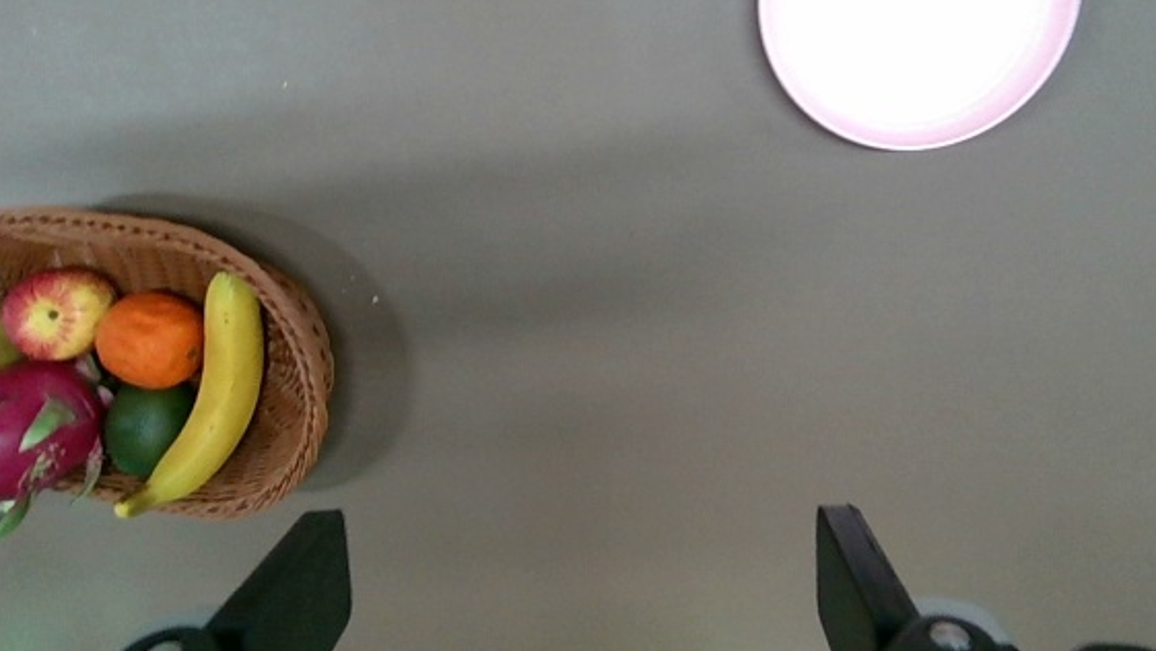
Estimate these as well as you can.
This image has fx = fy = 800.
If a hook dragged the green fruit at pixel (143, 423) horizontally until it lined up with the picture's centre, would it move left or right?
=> Right
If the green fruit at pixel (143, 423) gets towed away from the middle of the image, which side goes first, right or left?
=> Left
